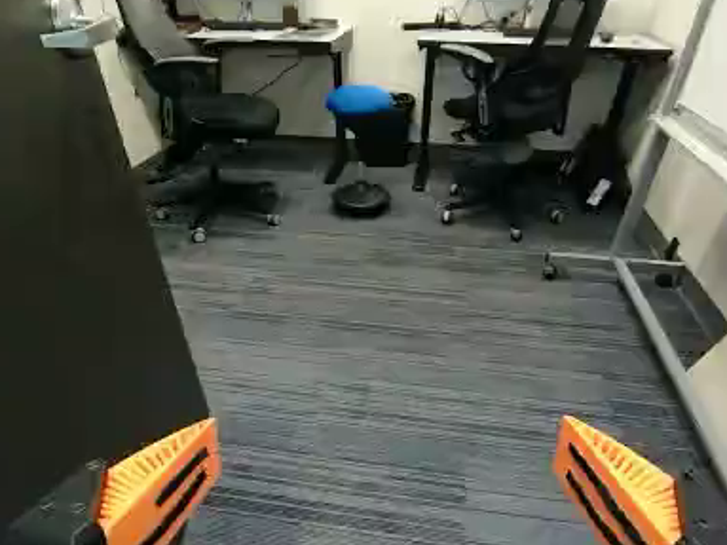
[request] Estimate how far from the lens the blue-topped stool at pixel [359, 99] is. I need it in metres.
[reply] 2.147 metres
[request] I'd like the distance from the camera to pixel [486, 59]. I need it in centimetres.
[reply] 192.6 centimetres
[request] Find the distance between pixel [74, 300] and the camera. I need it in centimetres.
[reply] 64.7 centimetres
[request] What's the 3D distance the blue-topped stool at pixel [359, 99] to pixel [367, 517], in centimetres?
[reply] 175.6 centimetres
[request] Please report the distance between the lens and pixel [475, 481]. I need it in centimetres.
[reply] 113.3 centimetres
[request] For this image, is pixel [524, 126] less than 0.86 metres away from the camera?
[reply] no
